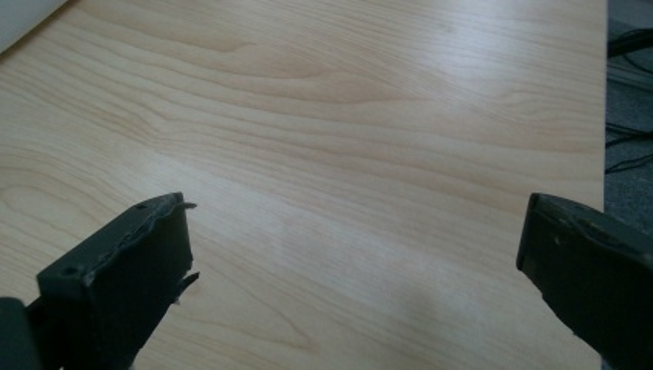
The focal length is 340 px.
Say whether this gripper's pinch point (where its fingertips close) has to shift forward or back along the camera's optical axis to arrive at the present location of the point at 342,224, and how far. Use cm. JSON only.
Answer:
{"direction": "forward", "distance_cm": 3.1}

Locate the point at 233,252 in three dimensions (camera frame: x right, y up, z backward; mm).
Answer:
(-38, -27, -136)

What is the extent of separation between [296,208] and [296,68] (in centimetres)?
8.5

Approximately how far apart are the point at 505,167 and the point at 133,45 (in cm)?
21.2

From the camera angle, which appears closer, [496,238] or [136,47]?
[496,238]

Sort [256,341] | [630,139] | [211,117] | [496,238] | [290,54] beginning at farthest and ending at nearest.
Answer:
[630,139] > [290,54] > [211,117] > [496,238] > [256,341]

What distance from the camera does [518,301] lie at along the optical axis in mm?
130

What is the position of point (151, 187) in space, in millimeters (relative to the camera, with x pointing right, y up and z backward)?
(-78, -1, -149)

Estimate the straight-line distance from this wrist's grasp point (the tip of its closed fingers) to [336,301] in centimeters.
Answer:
4.2

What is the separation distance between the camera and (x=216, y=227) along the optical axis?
0.14m

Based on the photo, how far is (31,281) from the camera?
12.8 centimetres

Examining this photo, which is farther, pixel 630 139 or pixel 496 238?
pixel 630 139

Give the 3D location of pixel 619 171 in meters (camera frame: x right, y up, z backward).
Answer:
(0.843, 0.036, -0.952)

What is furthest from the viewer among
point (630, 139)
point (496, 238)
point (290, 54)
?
point (630, 139)

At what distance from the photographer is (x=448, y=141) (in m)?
0.17

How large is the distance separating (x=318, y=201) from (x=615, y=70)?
1.46 meters

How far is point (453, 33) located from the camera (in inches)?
8.01

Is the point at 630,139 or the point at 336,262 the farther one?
the point at 630,139

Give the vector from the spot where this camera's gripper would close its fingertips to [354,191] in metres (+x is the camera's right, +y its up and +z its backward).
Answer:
(0.004, 0.003, -0.038)

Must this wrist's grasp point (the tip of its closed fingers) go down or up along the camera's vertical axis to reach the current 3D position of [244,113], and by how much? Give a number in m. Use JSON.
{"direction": "up", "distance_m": 0.043}

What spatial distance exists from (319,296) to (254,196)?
0.05 m

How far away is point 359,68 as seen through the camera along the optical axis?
187 millimetres

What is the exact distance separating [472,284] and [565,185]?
70mm

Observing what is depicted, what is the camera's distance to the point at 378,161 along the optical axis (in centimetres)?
15.9

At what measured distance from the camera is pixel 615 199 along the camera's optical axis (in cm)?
91.2

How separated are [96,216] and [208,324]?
0.07 meters

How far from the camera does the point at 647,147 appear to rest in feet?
3.26
